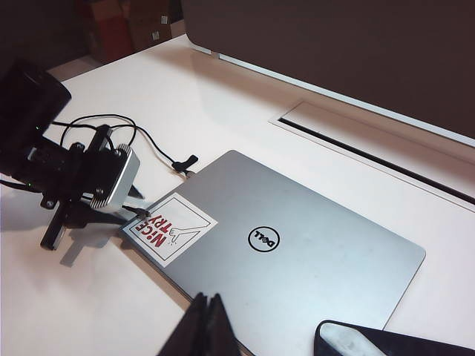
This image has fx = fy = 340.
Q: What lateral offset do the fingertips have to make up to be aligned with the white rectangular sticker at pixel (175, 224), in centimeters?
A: Left 8.6 cm
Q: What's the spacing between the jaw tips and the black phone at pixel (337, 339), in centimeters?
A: 28.5 cm
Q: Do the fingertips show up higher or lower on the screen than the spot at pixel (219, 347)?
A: Higher
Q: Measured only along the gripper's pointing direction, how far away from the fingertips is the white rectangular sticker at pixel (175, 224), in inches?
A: 11.4 in
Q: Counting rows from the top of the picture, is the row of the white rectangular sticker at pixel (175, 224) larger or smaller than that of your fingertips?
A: Smaller
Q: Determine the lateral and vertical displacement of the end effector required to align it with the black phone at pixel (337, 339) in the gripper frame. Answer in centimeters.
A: Right 9.9 cm, then down 22.7 cm
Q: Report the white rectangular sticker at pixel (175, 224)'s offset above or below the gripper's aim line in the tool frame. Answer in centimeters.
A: Down 20.9 cm
